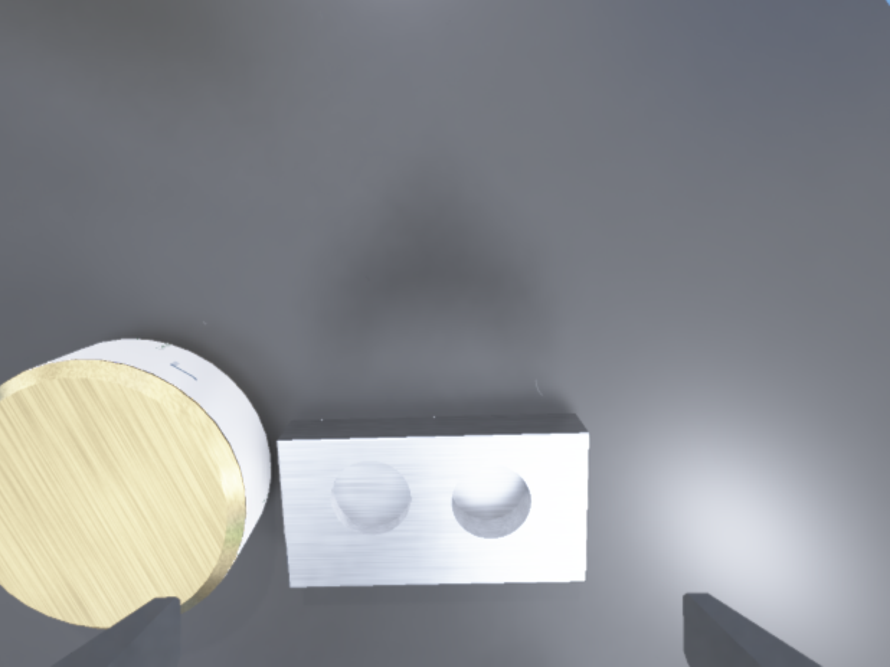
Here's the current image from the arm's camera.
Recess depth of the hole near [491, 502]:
12 mm
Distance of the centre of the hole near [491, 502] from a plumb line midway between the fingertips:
24 mm
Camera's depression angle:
78 degrees
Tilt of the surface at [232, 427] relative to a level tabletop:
90 degrees
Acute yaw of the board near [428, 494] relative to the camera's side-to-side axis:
1 degree
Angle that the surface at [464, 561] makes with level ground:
0 degrees
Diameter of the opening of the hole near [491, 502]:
25 mm
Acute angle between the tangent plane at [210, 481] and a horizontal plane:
0 degrees
